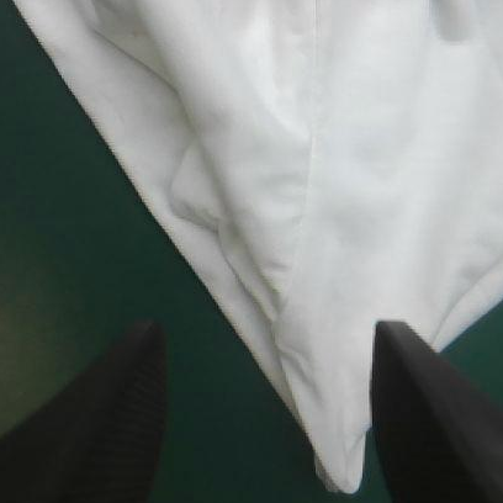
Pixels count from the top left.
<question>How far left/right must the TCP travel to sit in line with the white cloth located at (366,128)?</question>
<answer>That's 0.041 meters right.</answer>
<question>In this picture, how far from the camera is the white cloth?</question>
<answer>Close to 0.254 meters.</answer>
